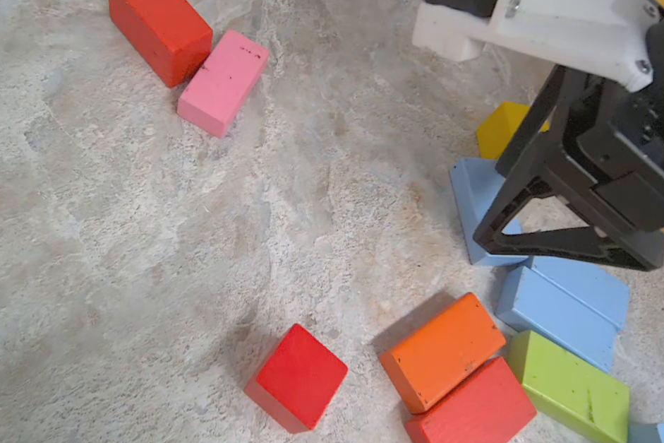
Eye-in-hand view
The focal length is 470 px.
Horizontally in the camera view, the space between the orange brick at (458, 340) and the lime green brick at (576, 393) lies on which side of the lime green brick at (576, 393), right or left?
left
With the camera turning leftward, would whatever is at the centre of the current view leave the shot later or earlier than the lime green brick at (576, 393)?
later
